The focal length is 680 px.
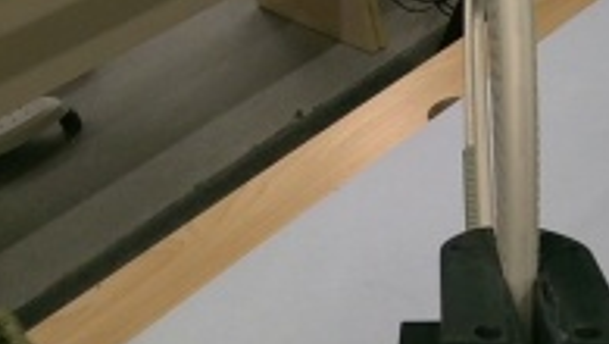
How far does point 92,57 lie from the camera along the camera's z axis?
4.974 ft

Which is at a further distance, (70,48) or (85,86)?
(85,86)

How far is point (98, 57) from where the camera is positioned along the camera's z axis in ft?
4.989

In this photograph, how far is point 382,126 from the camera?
619 mm

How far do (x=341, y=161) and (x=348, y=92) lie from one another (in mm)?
1229

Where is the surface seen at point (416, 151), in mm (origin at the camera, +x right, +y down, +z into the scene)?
(91, -17, 547)

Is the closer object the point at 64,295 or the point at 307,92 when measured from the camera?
the point at 64,295

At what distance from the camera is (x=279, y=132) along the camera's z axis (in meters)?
1.749

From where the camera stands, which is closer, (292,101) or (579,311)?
(579,311)

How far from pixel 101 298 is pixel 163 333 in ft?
0.316

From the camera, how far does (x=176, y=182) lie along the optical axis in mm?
1700

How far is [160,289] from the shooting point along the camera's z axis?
53.7cm

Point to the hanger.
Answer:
(504, 60)

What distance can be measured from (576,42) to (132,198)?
127.7 centimetres

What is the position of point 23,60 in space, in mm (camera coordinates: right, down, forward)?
(-519, -203, 1444)

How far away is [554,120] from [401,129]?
0.456 feet

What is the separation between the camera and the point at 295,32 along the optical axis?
212.8 centimetres

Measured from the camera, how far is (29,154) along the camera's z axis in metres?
1.976
